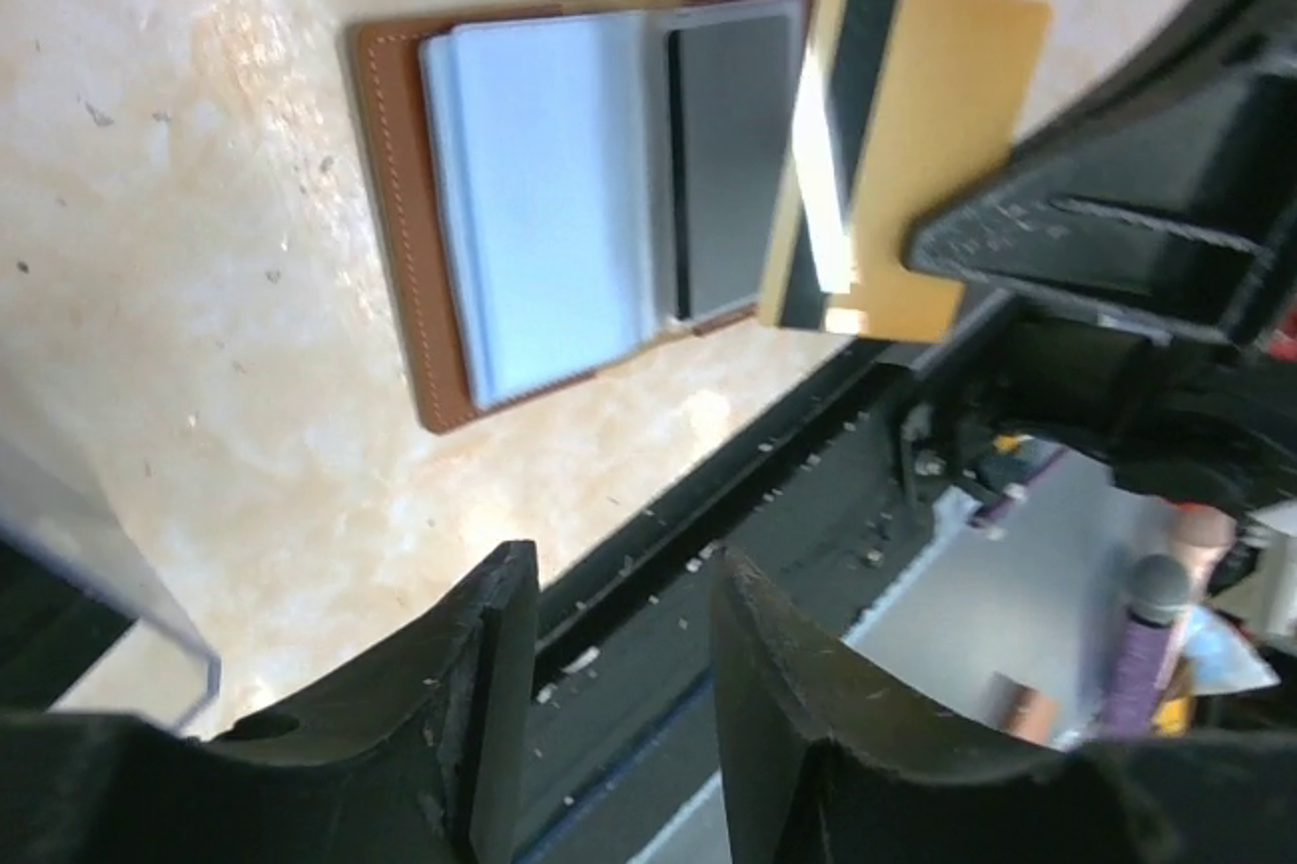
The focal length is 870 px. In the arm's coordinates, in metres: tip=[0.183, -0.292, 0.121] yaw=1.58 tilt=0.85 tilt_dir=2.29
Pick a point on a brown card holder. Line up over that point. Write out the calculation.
Brown card holder: pixel (388, 38)
Spot straight below the gripper: (346, 423)
Offset right in the picture ≈ 0.015 m
Offset up in the picture ≈ 0.092 m
Picture right, in the arm's axes = (cos(yaw), sin(yaw)) = (cos(1.58), sin(1.58)) = (-0.009, 1.000)
Picture up, in the arm's axes = (-sin(yaw), cos(yaw)) = (-1.000, -0.009)
Move = offset right · picture right + offset up · picture up = 0.015 · (-0.009, 1.000) + 0.092 · (-1.000, -0.009) = (-0.092, 0.014) m
Target = tip + move = (0.183, -0.292) + (-0.092, 0.014) = (0.091, -0.278) m
Distance to move = √((-0.092)² + 0.014²) = 0.093 m
Lined up before the move (within 0.02 m)? 0.093 ≥ 0.02, so no
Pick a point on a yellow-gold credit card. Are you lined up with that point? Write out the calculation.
Yellow-gold credit card: pixel (922, 54)
Spot straight below the gripper: (346, 423)
Offset right in the picture ≈ 0.110 m
Offset up in the picture ≈ 0.089 m
Picture right, in the arm's axes = (cos(yaw), sin(yaw)) = (cos(1.58), sin(1.58)) = (-0.009, 1.000)
Picture up, in the arm's axes = (-sin(yaw), cos(yaw)) = (-1.000, -0.009)
Move = offset right · picture right + offset up · picture up = 0.110 · (-0.009, 1.000) + 0.089 · (-1.000, -0.009) = (-0.090, 0.109) m
Target = tip + move = (0.183, -0.292) + (-0.090, 0.109) = (0.093, -0.183) m
Distance to move = √((-0.090)² + 0.109²) = 0.141 m
Lined up (within 0.02 m)? 0.141 ≥ 0.02, so no
